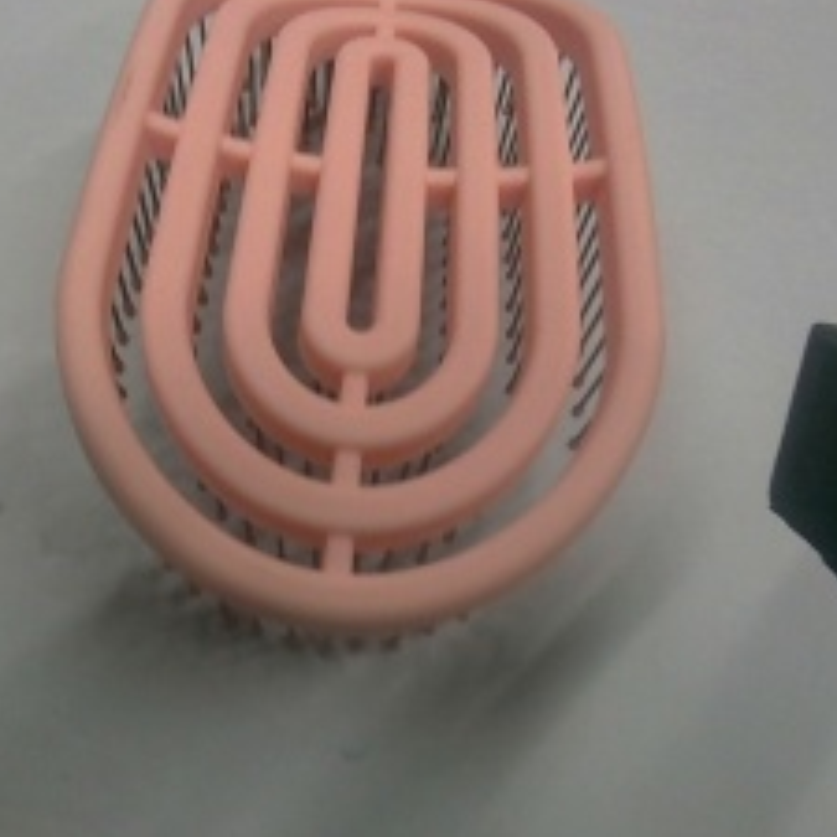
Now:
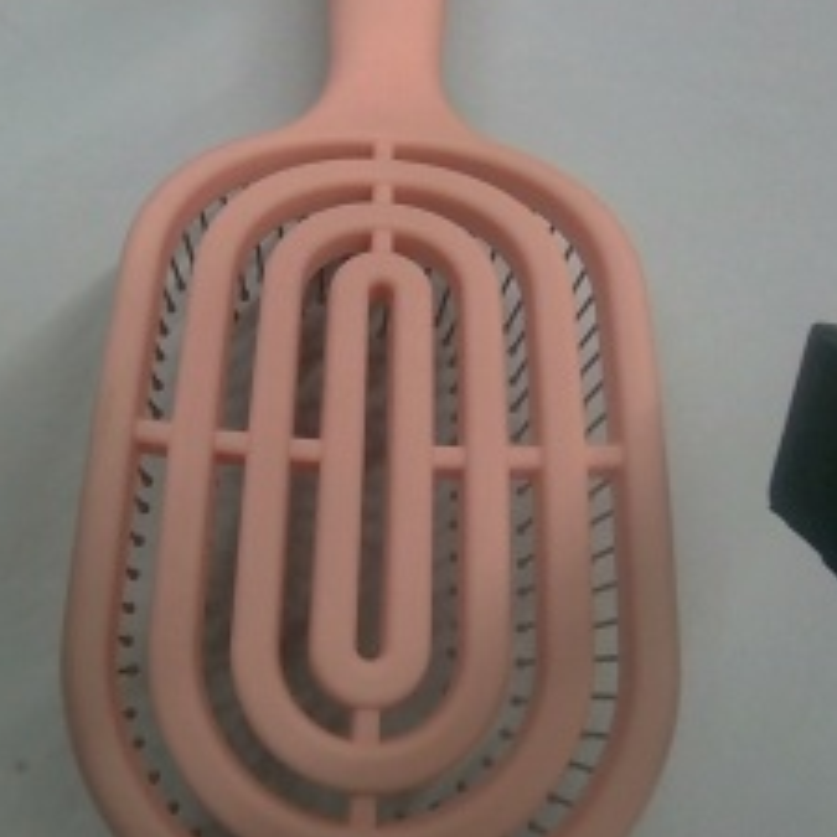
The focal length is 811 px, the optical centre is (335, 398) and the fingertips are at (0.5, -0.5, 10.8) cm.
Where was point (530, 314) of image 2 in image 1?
[522, 87]
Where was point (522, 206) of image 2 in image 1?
[523, 15]
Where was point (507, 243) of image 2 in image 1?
[504, 40]
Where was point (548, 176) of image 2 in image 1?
out of view
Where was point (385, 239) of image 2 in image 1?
[388, 31]
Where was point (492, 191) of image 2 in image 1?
[494, 5]
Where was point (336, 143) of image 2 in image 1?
out of view
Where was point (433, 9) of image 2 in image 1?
out of view
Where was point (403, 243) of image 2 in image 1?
[406, 34]
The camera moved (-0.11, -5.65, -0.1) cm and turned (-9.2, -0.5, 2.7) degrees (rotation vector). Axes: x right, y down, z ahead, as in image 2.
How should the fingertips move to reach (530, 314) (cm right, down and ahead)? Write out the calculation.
In image 1: (522, 87)
Lens distortion: small
Corrected for the turn = (522, 87) rotated by (9.2, 0.5, -2.7) degrees = (526, -84)
Shift in y = -84 - 314 = -398 px
Pixels from centre = -84 - 398 = -482 px
Depth = (focal length * move down - pixels from centre * move ahead) / shift = (811 * (-5.65) - (-482) * (-0.1)) / (-398) = (-4582.15 - 48.2) / (-398) = -4630.35 / (-398) = 11.6 cm
Right of the camera = (x - centre x) * depth / focal length = (530 - 335) * 11.6 / 811 = 2.8 cm
Down from the camera = (y - centre y) * depth / focal length = (314 - 398) * 11.6 / 811 = -1.2 cm
Offset = (right, down, depth) - fingertips = (2.8, -1.2, 11.6) - (0.5, -0.5, 10.8) = (2.3, -0.7, 0.8) cm
Between the fingers? maybe
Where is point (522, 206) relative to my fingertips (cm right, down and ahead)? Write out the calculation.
In image 1: (523, 15)
Lens distortion: small
Corrected for the turn = (523, 15) rotated by (9.2, 0.5, -2.7) degrees = (526, -170)
Shift in y = -170 - 206 = -376 px
Pixels from centre = -170 - 398 = -568 px
Depth = (focal length * move down - pixels from centre * move ahead) / shift = (811 * (-5.65) - (-568) * (-0.1)) / (-376) = (-4582.15 - 56.8) / (-376) = -4638.95 / (-376) = 12.3 cm
Right of the camera = (x - centre x) * depth / focal length = (522 - 335) * 12.3 / 811 = 2.8 cm
Down from the camera = (y - centre y) * depth / focal length = (206 - 398) * 12.3 / 811 = -2.9 cm
Offset = (right, down, depth) - fingertips = (2.8, -2.9, 12.3) - (0.5, -0.5, 10.8) = (2.3, -2.4, 1.5) cm
Between the fingers? no
